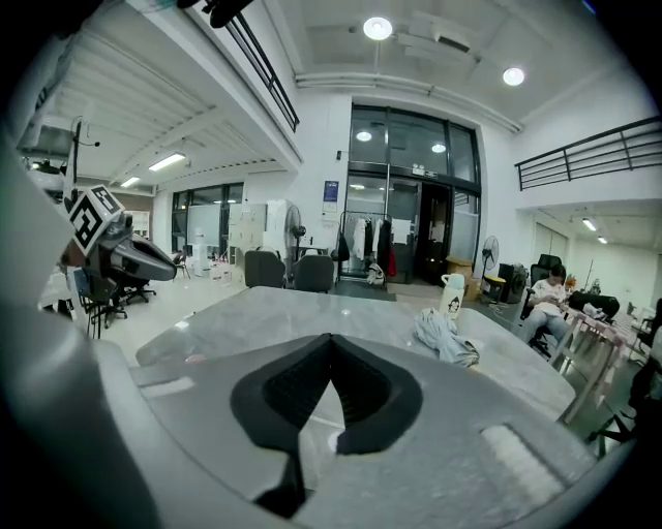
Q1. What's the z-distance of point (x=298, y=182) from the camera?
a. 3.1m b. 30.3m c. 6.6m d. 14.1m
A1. a.

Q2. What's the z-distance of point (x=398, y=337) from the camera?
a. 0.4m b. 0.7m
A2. a.

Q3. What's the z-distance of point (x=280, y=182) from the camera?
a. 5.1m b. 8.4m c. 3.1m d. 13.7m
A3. c.

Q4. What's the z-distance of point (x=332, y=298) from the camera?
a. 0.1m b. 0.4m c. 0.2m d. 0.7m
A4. d.

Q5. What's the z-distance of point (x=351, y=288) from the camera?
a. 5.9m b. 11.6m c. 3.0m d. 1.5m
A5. c.

